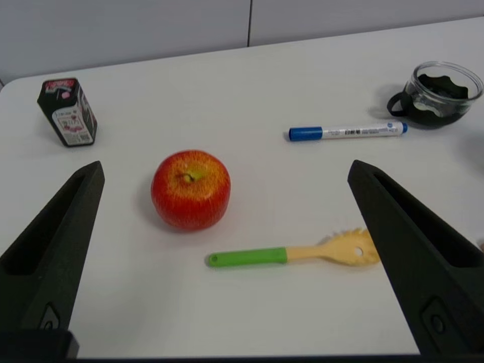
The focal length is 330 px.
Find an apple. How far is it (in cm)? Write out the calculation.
Location: (191, 182)
Opposite edges: (181, 228), (200, 151)
Size in the image = √((200 − 181)² + (228 − 151)²) = 79 px
Physical size ≈ 7.8 cm
Depth = focal length × physical size ÷ size in the image = 330 × 7.8 ÷ 79 = 32.6 cm
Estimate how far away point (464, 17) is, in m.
0.550
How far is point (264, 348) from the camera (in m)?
0.284
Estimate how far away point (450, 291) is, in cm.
7.2
